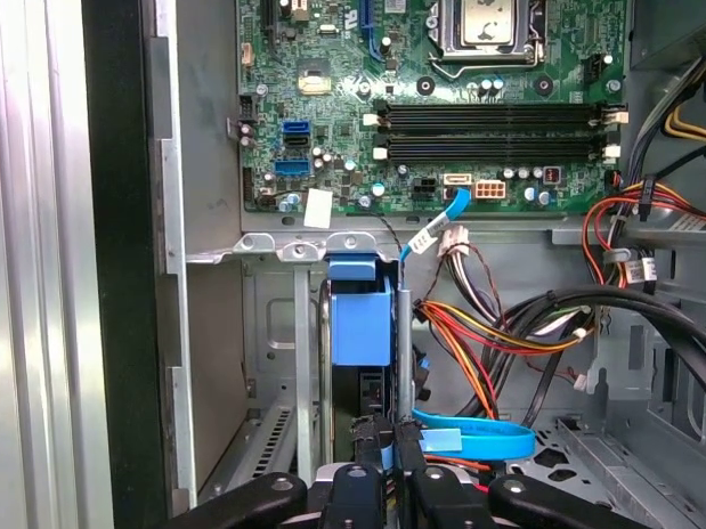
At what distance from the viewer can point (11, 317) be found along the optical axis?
33.2 cm

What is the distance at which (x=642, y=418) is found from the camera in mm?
271

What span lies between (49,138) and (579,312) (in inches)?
15.11

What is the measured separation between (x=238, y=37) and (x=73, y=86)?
0.128m

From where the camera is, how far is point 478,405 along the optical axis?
0.253 metres

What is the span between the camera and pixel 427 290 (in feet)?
1.026

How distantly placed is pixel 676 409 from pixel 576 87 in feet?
0.744

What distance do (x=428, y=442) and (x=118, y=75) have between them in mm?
160

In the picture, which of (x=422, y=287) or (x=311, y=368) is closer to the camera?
(x=311, y=368)

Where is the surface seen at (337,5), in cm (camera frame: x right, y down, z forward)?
(-1.0, -16.7, 28.9)

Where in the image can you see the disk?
[363,319]

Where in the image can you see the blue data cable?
[475, 437]

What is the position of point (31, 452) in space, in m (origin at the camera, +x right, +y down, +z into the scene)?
(-0.245, 0.143, 0.340)

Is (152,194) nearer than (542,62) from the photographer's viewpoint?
Yes

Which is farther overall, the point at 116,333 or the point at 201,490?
the point at 201,490

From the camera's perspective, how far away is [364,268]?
158 millimetres

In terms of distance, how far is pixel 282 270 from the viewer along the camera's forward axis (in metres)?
0.319

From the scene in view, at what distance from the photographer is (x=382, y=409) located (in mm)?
171

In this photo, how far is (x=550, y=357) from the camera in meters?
0.308
